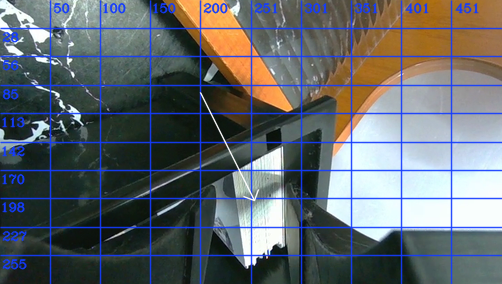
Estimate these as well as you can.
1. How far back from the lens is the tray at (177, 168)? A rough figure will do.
95 millimetres.
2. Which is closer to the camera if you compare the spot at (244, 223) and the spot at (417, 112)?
The spot at (244, 223).
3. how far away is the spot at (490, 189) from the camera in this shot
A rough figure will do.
218 millimetres.
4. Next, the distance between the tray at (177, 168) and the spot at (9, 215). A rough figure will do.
55 millimetres.
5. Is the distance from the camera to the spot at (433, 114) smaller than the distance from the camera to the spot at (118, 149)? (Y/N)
N.
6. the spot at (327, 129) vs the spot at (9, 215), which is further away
The spot at (327, 129).
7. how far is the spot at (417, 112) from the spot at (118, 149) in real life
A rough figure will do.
249 millimetres.
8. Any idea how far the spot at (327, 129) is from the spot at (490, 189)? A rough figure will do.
180 millimetres.
